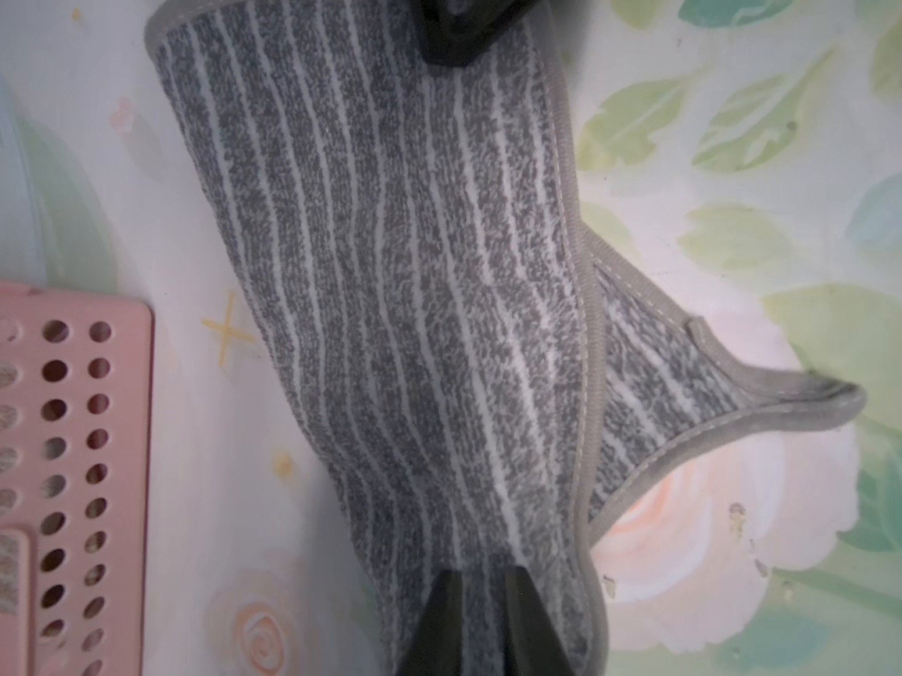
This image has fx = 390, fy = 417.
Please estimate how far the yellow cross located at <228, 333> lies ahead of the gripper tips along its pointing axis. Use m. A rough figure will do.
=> 0.10m
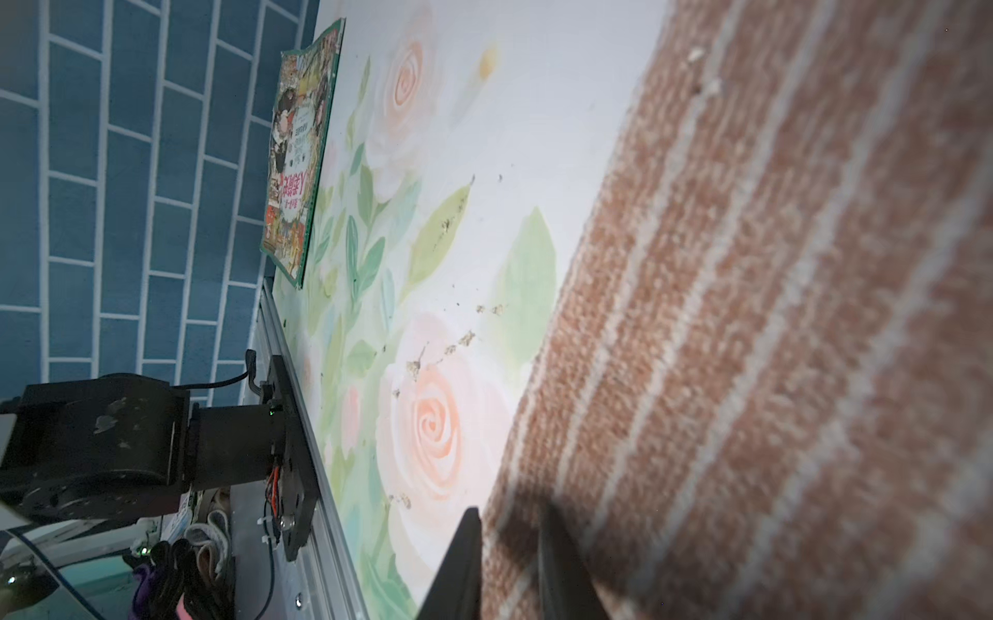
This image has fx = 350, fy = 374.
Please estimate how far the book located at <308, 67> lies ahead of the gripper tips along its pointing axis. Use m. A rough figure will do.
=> 0.36m
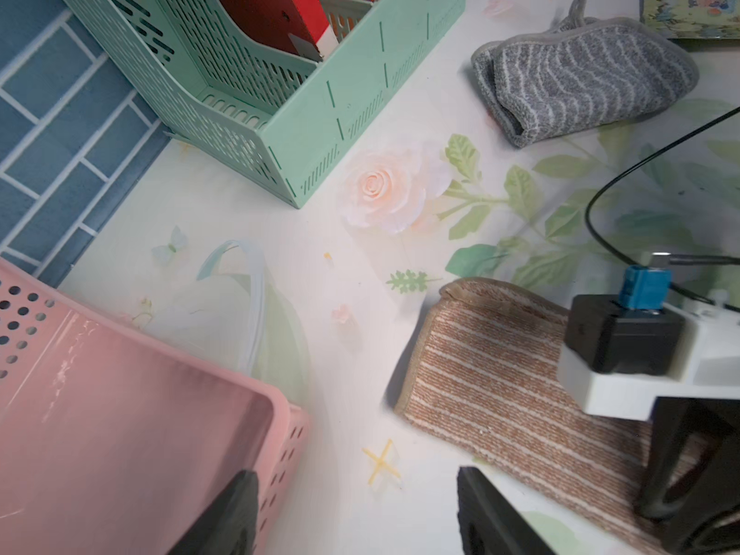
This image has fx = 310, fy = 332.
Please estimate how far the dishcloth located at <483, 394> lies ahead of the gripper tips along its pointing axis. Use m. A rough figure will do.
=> 0.11m
